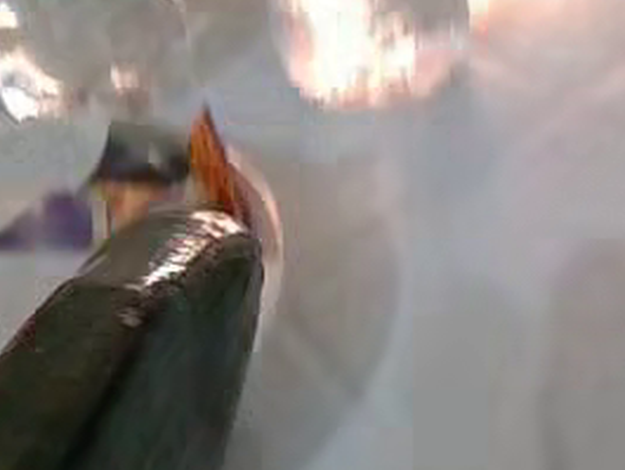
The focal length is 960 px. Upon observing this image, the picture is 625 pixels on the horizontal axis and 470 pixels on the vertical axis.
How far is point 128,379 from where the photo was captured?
72 mm

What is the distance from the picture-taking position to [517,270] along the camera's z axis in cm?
22.7

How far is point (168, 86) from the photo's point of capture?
316 mm

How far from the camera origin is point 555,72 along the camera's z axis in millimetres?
299

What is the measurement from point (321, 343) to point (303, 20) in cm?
11.5

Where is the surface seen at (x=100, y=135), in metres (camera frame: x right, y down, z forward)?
(-0.045, -0.022, 0.219)

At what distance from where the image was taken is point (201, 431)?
86 mm

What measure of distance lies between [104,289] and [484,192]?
0.19 meters

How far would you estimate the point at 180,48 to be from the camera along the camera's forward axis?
1.052 feet

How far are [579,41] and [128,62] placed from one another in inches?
5.79

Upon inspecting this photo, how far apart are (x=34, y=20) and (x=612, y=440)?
210 mm

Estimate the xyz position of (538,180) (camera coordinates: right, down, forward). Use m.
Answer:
(0.062, -0.014, 0.255)

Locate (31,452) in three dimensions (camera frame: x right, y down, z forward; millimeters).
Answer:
(-17, 14, 65)

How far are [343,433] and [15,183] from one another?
91 mm

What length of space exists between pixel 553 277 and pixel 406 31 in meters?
0.10

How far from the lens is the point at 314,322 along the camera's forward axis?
22.9 cm

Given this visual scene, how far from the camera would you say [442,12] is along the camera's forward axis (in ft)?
0.97

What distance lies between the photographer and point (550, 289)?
21.9 cm
